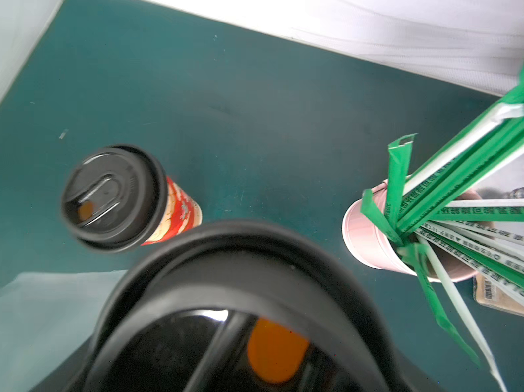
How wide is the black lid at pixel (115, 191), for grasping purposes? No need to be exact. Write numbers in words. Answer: Seventy-eight millimetres
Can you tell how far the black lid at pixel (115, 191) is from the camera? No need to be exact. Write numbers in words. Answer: One hundred seventy-five millimetres
